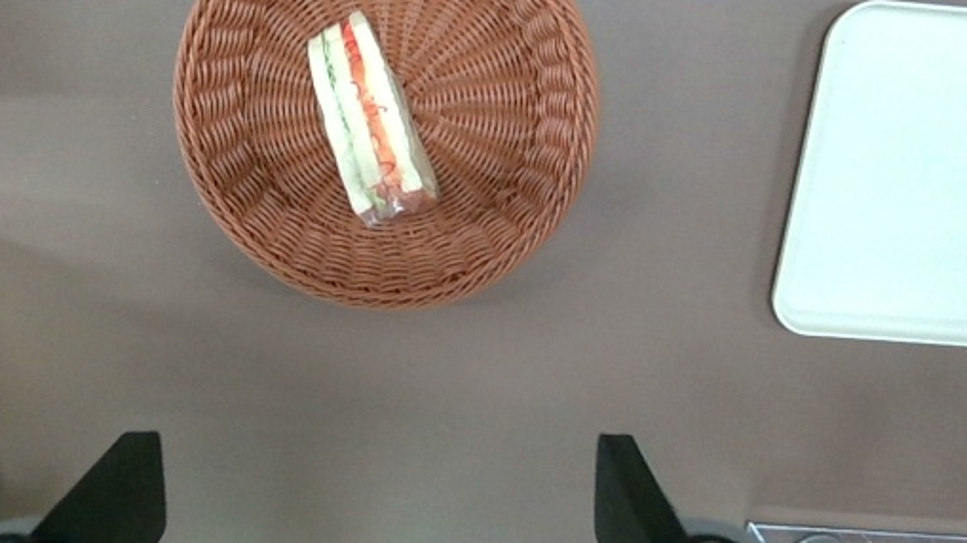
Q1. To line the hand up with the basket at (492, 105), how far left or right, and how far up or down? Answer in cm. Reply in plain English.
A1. 5.4 cm to the right and 6.4 cm up in the gripper frame.

